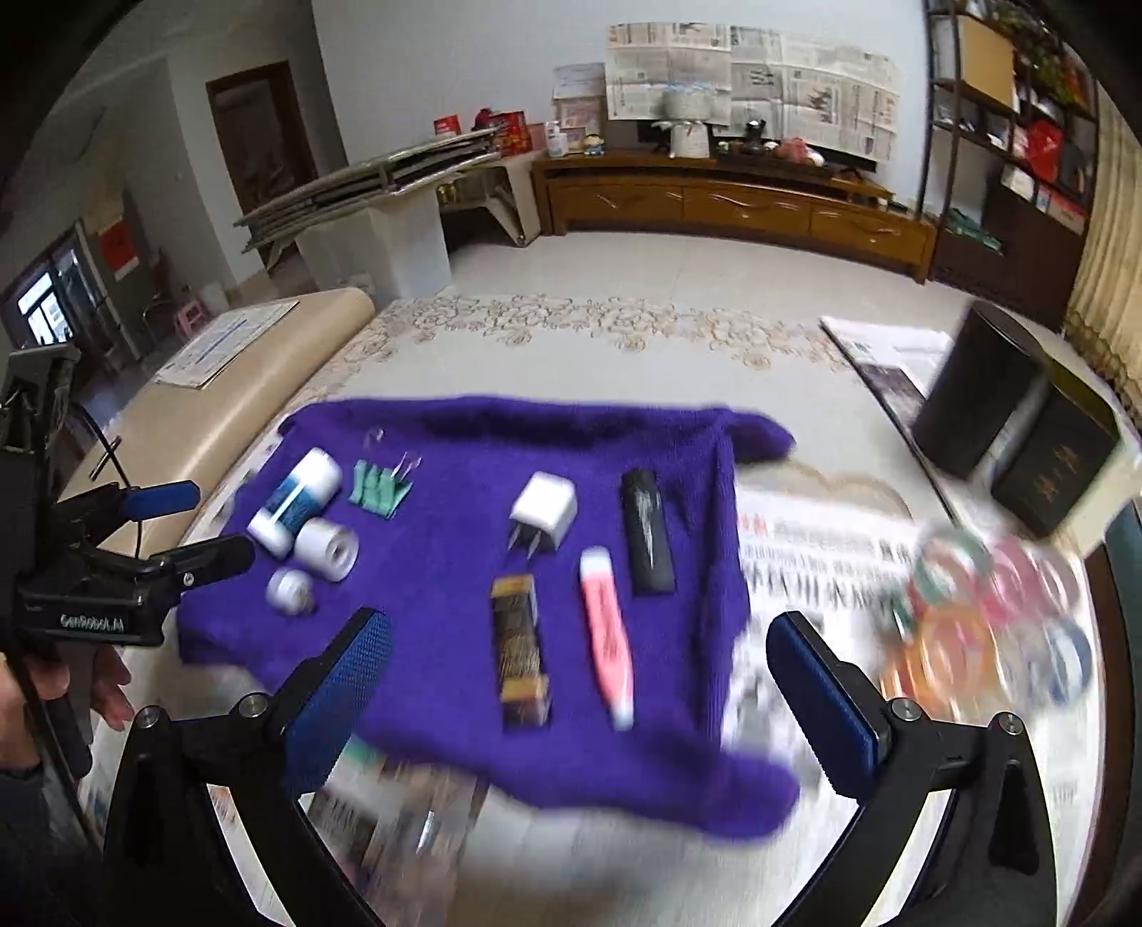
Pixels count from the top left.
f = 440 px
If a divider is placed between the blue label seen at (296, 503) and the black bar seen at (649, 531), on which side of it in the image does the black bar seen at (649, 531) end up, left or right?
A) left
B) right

B

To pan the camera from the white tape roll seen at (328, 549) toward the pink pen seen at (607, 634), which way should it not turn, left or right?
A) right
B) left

B

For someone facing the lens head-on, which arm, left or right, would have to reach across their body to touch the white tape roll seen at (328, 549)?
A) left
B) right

A

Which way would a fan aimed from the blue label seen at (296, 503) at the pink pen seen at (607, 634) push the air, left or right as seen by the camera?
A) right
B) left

A

